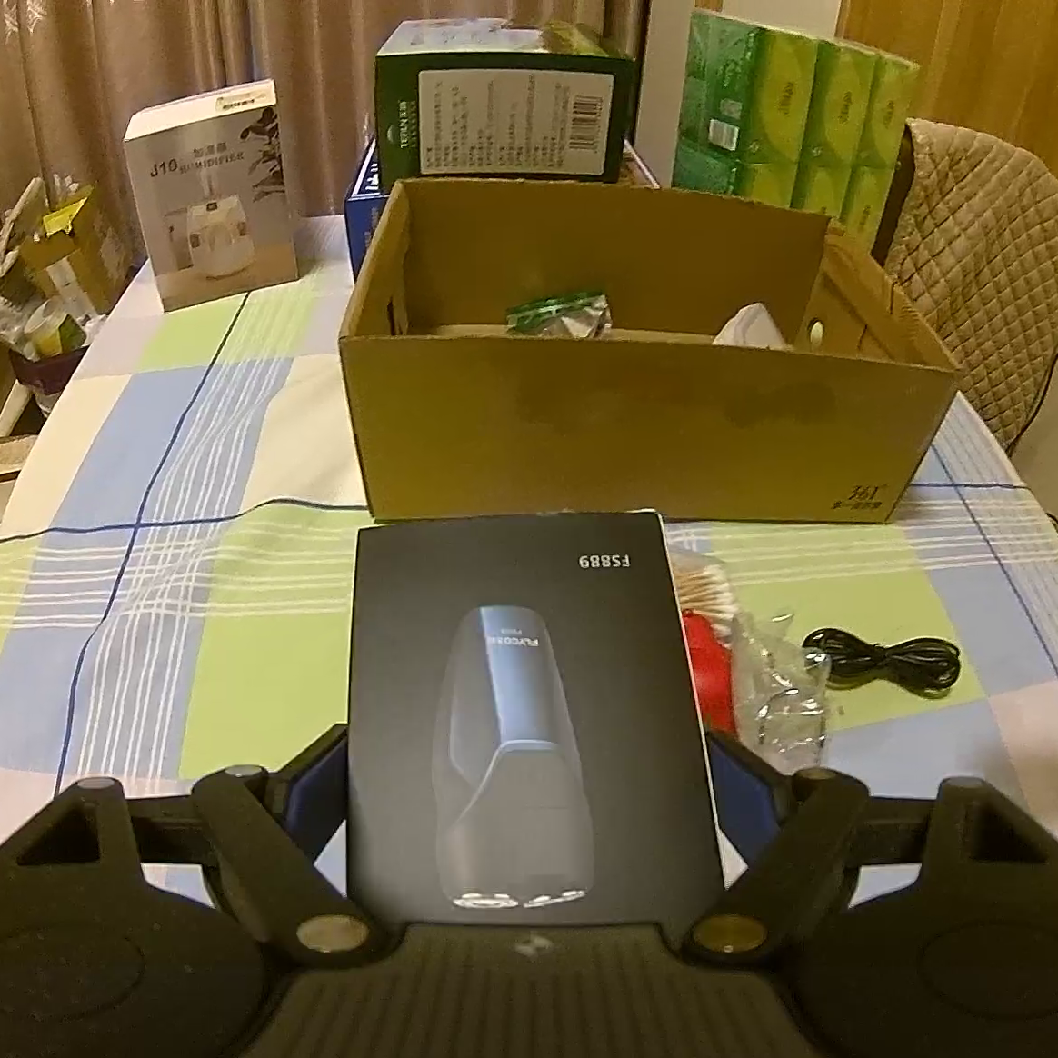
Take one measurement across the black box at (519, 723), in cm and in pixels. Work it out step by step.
Physical size ~ 7.4 cm
Edge pixels: (350, 722), (699, 726)
Size in pixels = sqrt((699 - 350)**2 + (726 - 722)**2) = 349 px
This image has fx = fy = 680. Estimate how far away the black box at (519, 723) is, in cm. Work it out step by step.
Distance from the camera = focal length * physical size / size in pixels = 680 * 7.4 / 349 = 14.4 cm
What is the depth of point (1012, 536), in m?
0.42
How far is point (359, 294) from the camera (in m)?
0.32
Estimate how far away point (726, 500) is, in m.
0.39
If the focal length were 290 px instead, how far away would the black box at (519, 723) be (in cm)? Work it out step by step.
Distance from the camera = focal length * physical size / size in pixels = 290 * 7.4 / 349 = 6.1 cm
